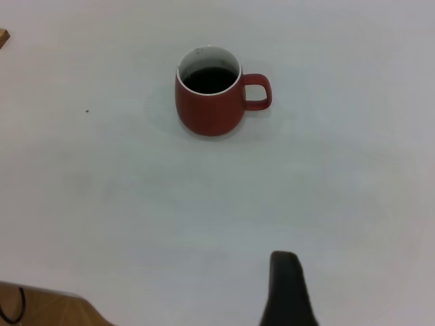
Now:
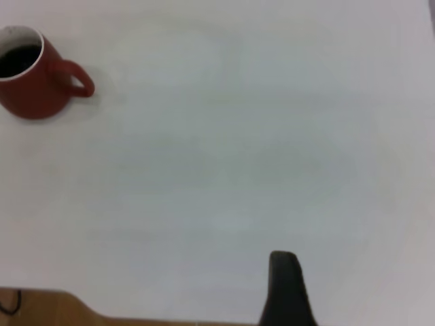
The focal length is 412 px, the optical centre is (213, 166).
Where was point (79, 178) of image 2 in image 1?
[106, 189]
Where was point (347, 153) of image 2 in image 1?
[371, 193]
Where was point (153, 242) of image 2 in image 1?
[170, 259]
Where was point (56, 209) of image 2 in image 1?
[81, 217]
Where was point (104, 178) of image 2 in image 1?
[130, 192]
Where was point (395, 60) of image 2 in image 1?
[424, 110]
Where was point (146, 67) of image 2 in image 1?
hidden
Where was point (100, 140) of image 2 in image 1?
[131, 156]
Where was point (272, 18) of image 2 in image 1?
[306, 59]
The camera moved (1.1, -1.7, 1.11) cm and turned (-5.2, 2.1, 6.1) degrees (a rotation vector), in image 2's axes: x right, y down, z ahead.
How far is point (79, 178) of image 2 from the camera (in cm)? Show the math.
In image 1: (106, 189)
Lens distortion: small
Corrected for the turn = (106, 189) rotated by (5.2, -2.1, -6.1) degrees = (91, 164)
Shift in y = 164 - 178 = -14 px
Pixels from centre = 164 - 166 = -2 px
Depth = (focal length * move down - pixels from centre * move ahead) / shift = (412 * (-1.7) - (-2) * 1.11) / (-14) = (-700.4 - (-2.22)) / (-14) = -698.18 / (-14) = 49.9 cm
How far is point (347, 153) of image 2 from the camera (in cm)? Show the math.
In image 1: (371, 193)
Lens distortion: small
Corrected for the turn = (371, 193) rotated by (5.2, -2.1, -6.1) degrees = (354, 140)
Shift in y = 140 - 153 = -13 px
Pixels from centre = 140 - 166 = -26 px
Depth = (focal length * move down - pixels from centre * move ahead) / shift = (412 * (-1.7) - (-26) * 1.11) / (-13) = (-700.4 - (-28.86)) / (-13) = -671.54 / (-13) = 51.7 cm
